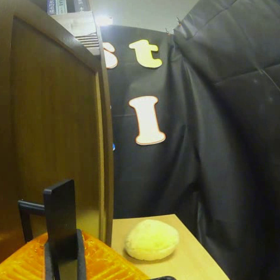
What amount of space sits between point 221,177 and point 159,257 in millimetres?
488

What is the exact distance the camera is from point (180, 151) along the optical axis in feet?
3.515

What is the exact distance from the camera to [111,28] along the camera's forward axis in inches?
43.60

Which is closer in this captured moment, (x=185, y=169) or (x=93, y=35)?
(x=93, y=35)

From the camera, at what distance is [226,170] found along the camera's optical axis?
803 millimetres

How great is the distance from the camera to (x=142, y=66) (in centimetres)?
108.3

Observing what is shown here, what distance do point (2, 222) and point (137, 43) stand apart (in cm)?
128.3

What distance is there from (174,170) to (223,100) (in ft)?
1.658

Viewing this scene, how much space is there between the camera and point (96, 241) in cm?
11.1

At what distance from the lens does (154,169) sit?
104.4cm

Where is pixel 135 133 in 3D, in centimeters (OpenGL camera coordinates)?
(-2.3, 4.0, -102.2)

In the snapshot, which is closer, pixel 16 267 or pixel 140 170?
pixel 16 267

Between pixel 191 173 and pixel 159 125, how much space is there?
1.090ft

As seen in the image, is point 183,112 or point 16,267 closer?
point 16,267

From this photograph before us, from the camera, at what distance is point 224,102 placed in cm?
79.3

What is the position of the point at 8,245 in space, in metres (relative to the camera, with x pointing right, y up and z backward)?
(-0.092, -0.095, -0.101)

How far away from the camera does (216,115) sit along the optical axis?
867mm
